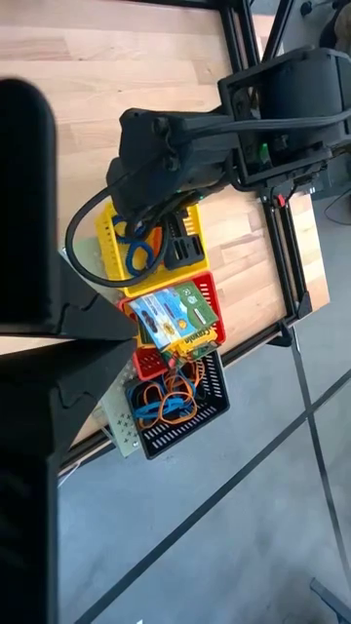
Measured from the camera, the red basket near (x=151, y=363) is 0.437 meters away.
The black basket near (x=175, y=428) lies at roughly 0.466 meters from the camera.
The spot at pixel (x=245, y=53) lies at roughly 0.701 meters from the camera.
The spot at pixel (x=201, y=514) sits 1.893 meters from the camera.
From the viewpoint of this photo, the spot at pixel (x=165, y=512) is 1.752 meters away.
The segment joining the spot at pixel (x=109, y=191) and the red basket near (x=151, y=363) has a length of 0.235 meters.
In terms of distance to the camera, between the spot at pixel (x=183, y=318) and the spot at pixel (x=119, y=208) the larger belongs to the spot at pixel (x=183, y=318).
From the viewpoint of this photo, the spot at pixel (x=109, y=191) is 0.290 meters away.
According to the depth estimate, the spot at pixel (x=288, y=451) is 2.310 meters from the camera.
